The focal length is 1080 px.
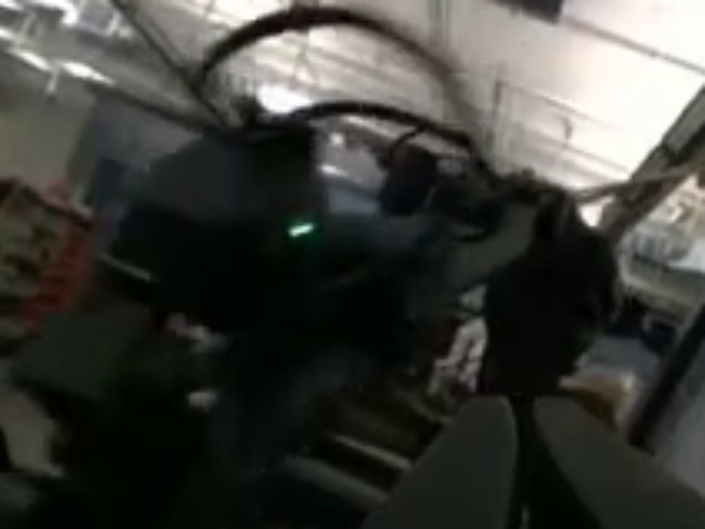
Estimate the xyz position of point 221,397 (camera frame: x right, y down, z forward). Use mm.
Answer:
(-45, 47, 384)

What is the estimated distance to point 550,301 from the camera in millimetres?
654

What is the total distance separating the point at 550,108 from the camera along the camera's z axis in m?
5.028

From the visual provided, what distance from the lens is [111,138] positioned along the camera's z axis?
16.794ft

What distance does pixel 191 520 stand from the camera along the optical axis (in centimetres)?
36.8

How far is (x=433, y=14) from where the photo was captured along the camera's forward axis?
4728 mm

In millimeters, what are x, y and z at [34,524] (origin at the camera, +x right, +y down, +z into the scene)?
(-104, 86, 363)

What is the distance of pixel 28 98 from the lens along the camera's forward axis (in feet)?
16.631

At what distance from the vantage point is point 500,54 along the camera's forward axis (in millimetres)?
4820

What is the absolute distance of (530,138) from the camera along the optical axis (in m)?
5.236

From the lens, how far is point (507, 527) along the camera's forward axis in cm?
7.5

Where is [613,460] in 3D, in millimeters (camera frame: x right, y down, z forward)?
(21, 16, 87)
